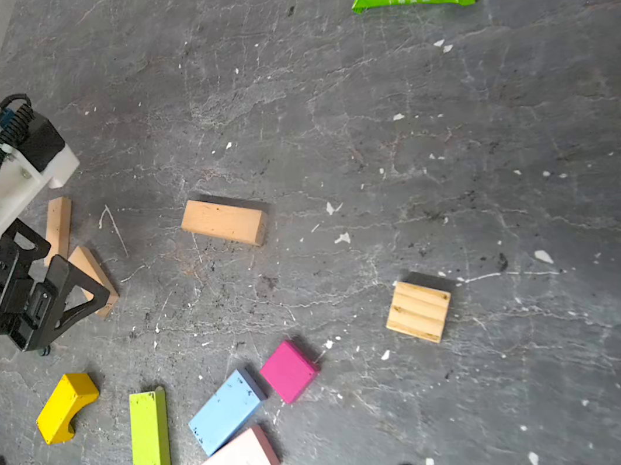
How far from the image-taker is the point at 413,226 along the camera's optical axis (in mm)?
295

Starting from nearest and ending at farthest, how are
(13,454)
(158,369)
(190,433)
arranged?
(190,433) → (158,369) → (13,454)

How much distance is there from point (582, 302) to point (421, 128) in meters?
0.134

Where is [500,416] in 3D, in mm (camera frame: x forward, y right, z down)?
(257, 102, 99)

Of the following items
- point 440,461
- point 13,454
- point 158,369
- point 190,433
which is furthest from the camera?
point 13,454

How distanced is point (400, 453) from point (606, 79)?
0.778 feet

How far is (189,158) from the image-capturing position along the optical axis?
364mm

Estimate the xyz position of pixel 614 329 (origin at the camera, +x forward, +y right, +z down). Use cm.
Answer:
(25.6, 15.0, 4.9)

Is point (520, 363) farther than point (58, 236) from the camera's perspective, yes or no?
No

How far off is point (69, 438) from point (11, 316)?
163 millimetres

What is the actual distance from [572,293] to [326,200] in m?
0.149

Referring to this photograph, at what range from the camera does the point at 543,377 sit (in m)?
0.257

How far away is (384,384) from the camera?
0.275 metres

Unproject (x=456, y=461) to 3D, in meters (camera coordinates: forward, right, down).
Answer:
(0.255, 0.080, 0.126)

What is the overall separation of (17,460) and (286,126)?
42.6cm

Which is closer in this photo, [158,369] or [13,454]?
[158,369]

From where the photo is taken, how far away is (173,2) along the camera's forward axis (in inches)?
16.49

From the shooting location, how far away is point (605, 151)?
0.912 ft

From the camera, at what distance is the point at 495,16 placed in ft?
1.031

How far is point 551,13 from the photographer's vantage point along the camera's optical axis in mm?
305

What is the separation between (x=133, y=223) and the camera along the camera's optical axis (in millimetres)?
367

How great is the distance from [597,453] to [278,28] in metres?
0.349

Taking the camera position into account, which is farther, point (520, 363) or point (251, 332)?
point (251, 332)
